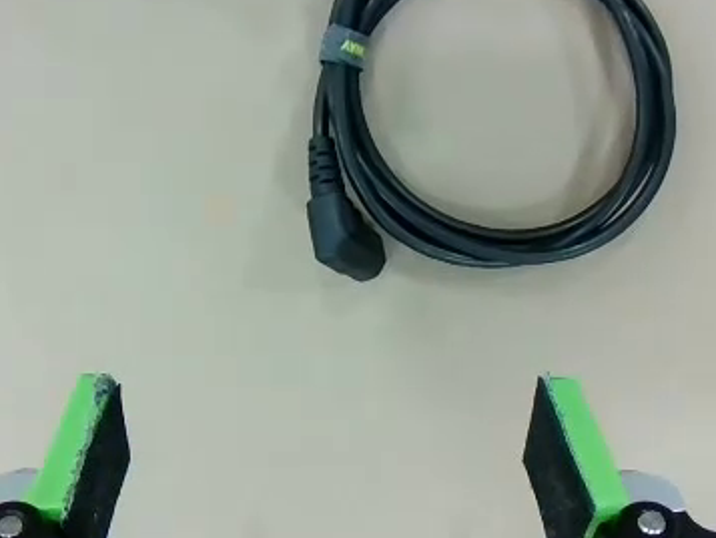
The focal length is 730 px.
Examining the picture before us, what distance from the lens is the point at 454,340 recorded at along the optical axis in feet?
1.053

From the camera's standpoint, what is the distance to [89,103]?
0.296m

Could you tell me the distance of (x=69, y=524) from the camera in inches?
3.87

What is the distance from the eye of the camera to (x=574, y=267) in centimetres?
31.2

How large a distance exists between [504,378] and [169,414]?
15.7 cm

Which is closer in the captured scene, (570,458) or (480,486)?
(570,458)

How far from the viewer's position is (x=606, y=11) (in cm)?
28.4

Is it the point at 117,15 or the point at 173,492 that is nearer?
the point at 117,15

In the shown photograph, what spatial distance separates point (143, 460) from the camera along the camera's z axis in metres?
0.339

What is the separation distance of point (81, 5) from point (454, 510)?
293mm

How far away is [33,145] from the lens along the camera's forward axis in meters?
0.301

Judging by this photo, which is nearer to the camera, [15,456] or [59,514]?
[59,514]

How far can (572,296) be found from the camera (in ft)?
1.034

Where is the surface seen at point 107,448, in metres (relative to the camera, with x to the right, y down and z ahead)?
(-0.044, 0.033, 0.122)

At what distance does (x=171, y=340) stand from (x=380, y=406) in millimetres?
100

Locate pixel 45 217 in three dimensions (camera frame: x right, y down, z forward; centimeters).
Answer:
(-14.2, -2.2, 30.9)

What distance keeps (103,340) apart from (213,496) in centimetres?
9.5

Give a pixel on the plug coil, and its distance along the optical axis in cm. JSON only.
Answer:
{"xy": [351, 45], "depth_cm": 26.9}
